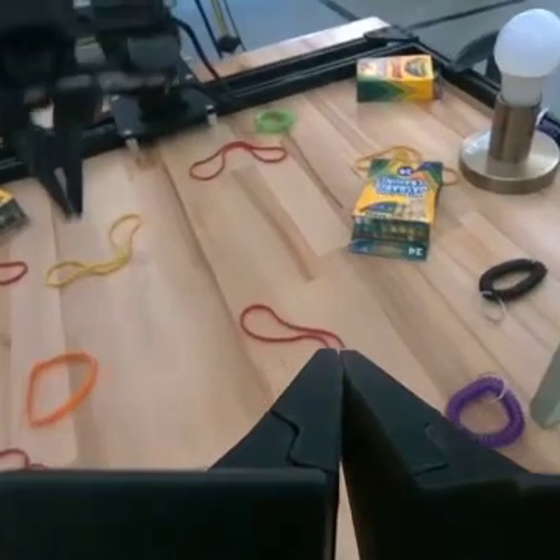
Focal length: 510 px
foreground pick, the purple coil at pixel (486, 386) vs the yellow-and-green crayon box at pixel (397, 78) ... the purple coil
